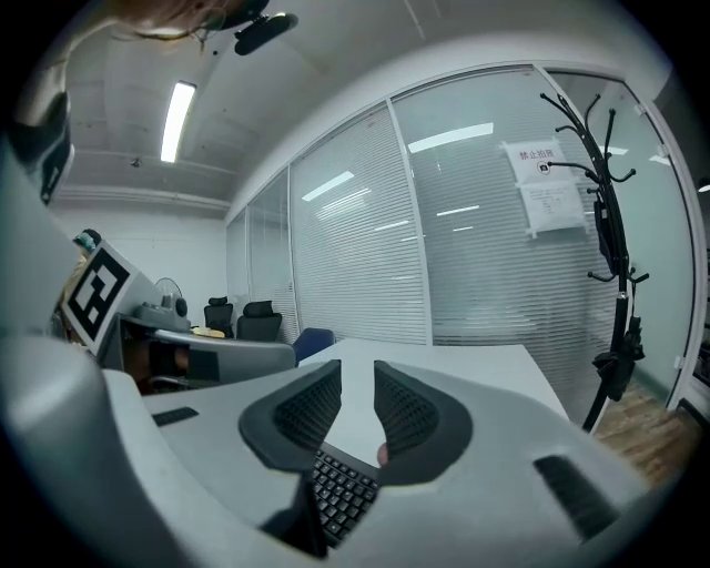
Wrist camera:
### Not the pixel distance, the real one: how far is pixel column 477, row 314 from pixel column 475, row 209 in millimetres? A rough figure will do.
Straight line: 501 millimeters.

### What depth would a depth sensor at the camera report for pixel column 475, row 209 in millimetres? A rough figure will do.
662 millimeters.

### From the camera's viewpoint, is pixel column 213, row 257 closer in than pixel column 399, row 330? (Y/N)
N.

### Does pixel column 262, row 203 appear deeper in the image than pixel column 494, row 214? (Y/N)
Y.

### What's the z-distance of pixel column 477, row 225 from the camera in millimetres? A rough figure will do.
Roughly 663 millimeters.

